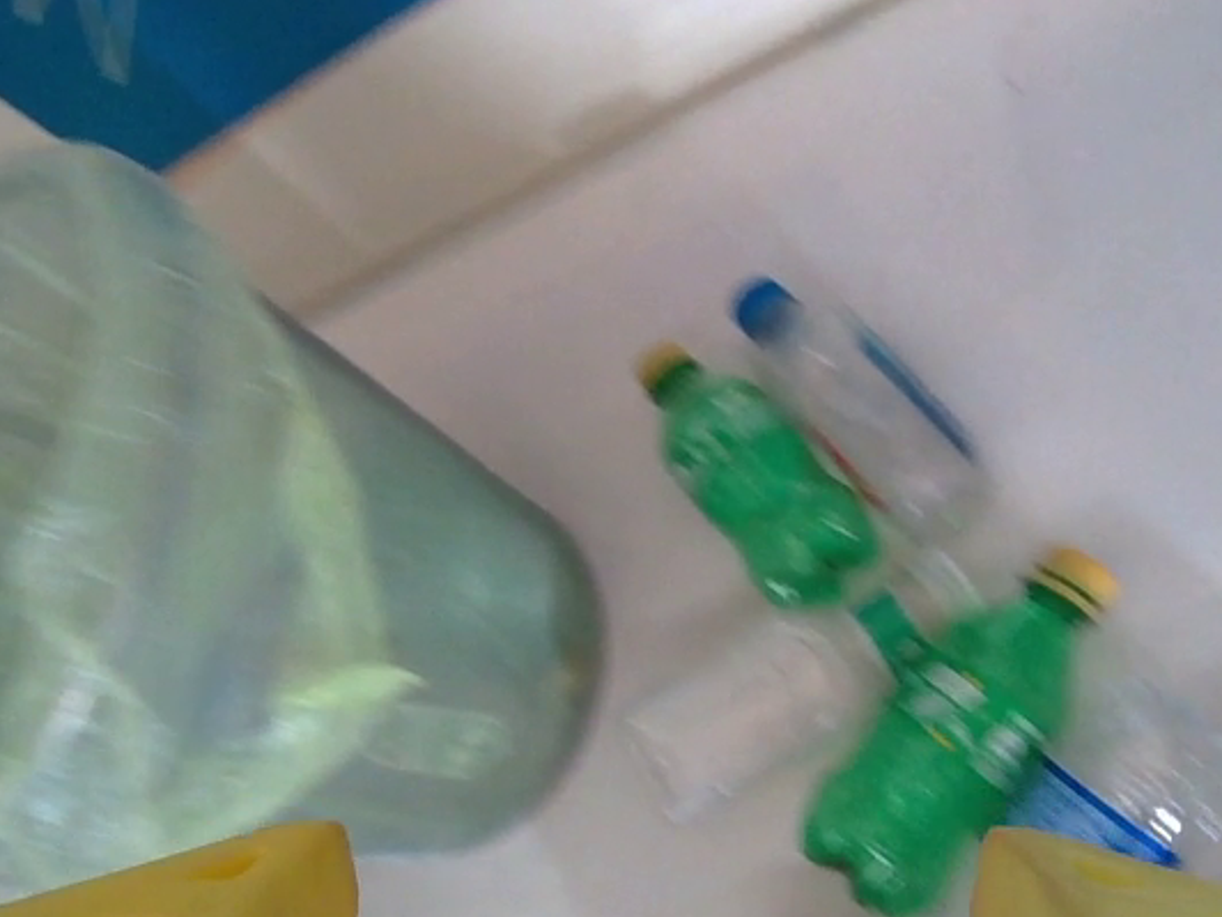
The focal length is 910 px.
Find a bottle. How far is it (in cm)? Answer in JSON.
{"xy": [802, 532], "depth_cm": 40.0}
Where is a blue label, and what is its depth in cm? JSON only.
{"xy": [1062, 807], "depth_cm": 32.0}
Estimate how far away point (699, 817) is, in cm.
43.2
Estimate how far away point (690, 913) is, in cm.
42.1
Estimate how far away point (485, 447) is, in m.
0.563
